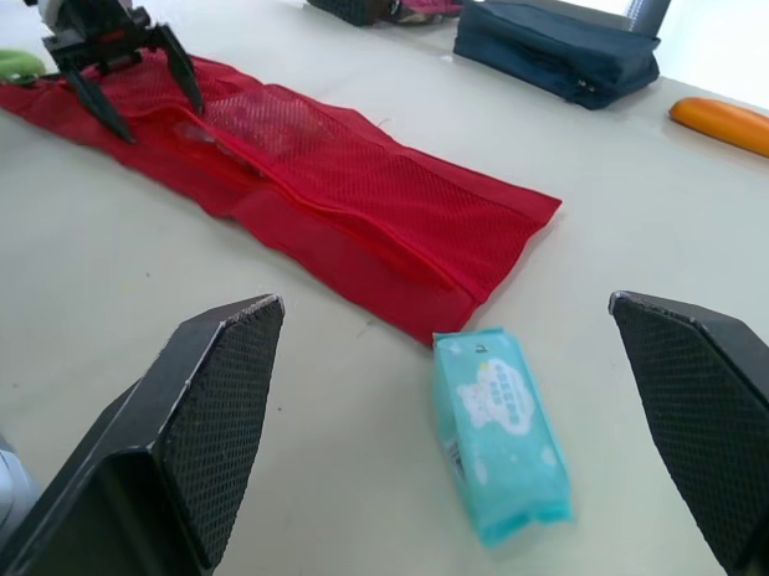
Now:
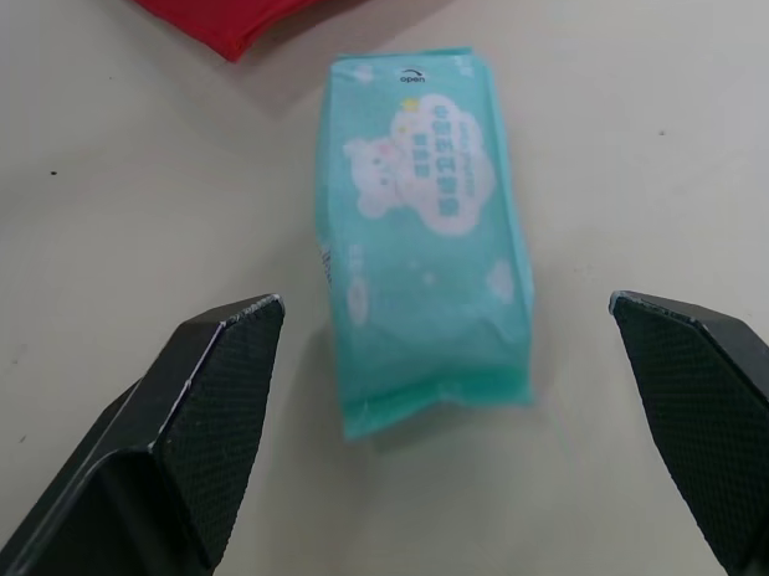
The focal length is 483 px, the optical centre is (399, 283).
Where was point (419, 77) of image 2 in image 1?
[484, 349]
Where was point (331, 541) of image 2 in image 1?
out of view
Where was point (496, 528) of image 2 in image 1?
out of view
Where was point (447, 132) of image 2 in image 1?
[505, 379]
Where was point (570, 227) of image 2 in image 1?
[573, 423]
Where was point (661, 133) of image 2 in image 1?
[610, 364]
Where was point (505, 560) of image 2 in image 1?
out of view
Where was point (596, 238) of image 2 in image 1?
[588, 428]
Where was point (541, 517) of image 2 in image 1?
out of view
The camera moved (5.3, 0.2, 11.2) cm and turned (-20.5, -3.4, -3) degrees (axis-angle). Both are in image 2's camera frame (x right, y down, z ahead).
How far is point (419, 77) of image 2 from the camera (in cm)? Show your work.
In image 1: (484, 349)
Lens distortion: small
Corrected for the turn = (484, 349) rotated by (20.5, 3.4, 3) degrees = (517, 179)
Shift in y = 179 − 77 = 102 px
Pixels from centre = 179 − 283 = -104 px
Depth = (focal length × move down − pixels from centre × move ahead) / shift = (483 × 0.2 − (-104) × 11.2) / 102 = (96.6 − (-1164.8)) / 102 = 1261.4 / 102 = 12.4 cm
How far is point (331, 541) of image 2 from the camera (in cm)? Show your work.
In image 1: out of view, so can't triangulate
Depth ≈ 8.9 cm
